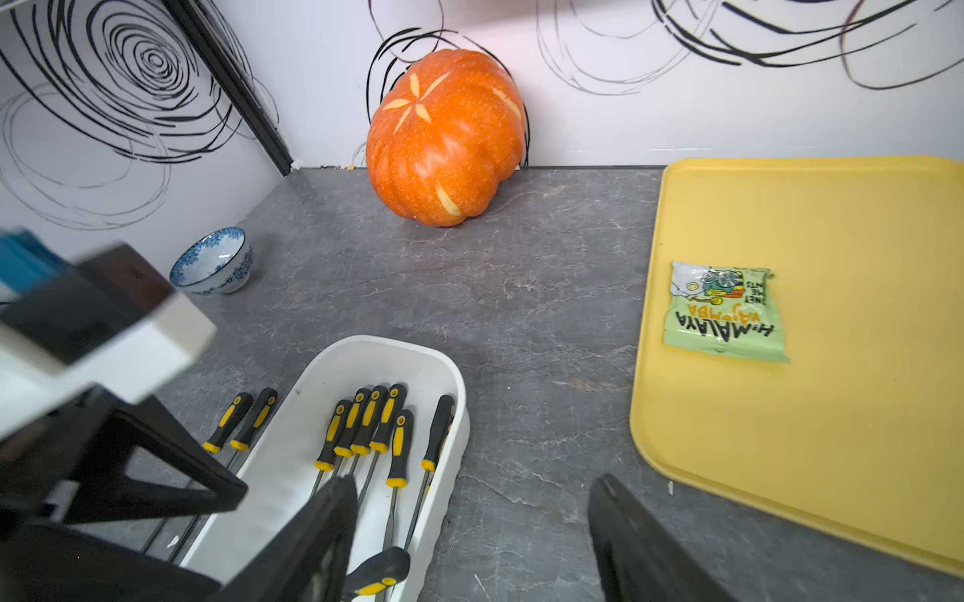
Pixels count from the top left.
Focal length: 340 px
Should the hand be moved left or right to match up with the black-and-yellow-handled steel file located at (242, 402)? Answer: left
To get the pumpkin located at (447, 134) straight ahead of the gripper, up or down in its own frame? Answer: up
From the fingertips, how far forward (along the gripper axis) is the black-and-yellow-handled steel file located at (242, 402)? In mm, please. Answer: approx. 228 millimetres
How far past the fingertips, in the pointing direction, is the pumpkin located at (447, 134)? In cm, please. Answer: approx. 36.7 centimetres
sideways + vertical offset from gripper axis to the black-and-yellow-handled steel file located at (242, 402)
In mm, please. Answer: left: 263 millimetres, down: 180 millimetres
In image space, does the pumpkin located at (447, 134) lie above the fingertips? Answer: yes
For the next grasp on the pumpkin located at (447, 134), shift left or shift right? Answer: left
